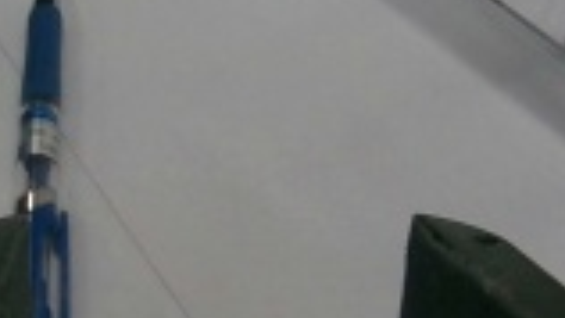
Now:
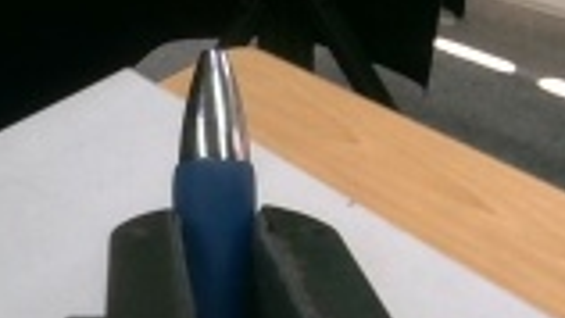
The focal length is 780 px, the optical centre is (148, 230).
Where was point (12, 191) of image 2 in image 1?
out of view
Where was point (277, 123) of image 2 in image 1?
out of view
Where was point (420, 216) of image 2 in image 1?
out of view
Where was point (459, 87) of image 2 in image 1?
out of view
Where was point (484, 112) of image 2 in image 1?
out of view
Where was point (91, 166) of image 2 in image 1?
out of view
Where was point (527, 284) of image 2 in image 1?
out of view
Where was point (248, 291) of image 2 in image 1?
on the gripper
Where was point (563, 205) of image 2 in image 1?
out of view
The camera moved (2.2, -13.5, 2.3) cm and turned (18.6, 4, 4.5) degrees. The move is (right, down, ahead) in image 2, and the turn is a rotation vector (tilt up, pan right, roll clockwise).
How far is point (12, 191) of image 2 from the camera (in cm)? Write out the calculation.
Same point in image 1: out of view, so can't triangulate
Depth by eye ≈ 43.8 cm
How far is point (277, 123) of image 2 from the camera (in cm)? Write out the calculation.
Same point in image 1: out of view, so can't triangulate
Depth by eye ≈ 48.9 cm
